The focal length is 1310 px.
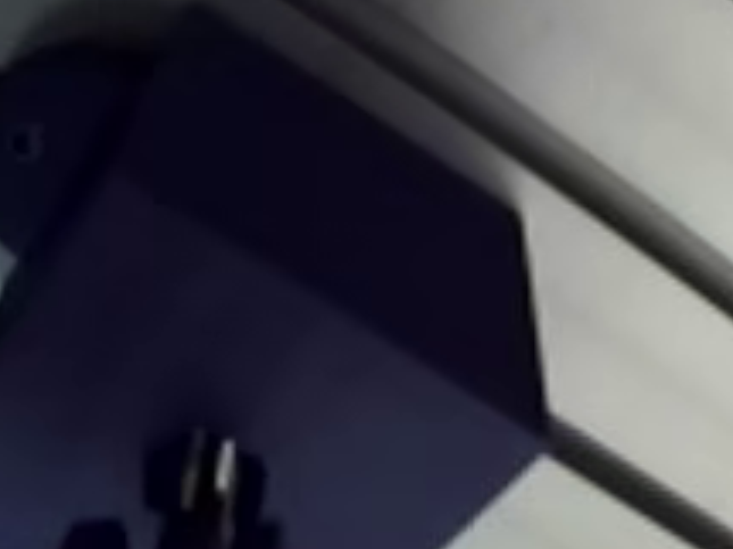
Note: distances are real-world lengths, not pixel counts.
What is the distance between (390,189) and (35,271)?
0.199ft

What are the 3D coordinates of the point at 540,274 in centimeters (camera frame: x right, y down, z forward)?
(3.4, 0.0, 25.6)

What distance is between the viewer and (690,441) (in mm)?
275

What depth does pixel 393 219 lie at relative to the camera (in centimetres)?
20.9

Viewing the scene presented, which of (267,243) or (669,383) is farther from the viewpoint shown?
(669,383)

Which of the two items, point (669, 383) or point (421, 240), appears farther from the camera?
point (669, 383)

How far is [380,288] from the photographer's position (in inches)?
7.52

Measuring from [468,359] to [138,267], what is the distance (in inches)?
1.99

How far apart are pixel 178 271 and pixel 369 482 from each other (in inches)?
1.76

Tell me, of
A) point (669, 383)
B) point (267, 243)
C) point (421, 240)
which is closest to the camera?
point (267, 243)

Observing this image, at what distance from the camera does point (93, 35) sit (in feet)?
0.763

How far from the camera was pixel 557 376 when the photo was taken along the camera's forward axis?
10.53 inches

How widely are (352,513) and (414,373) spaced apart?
0.027m

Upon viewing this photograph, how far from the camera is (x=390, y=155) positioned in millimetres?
226

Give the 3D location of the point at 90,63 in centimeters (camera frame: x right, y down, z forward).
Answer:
(-4.9, -3.8, 22.9)

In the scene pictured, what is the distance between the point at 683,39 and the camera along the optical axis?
229mm

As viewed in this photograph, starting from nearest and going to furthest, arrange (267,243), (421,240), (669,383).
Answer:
(267,243) → (421,240) → (669,383)

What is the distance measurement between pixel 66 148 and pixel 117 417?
6.5 cm

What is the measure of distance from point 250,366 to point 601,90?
0.091 meters

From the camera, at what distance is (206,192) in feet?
0.589

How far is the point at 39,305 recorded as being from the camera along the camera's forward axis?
179 millimetres

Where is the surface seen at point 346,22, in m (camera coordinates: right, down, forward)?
(-0.004, -0.046, 0.236)
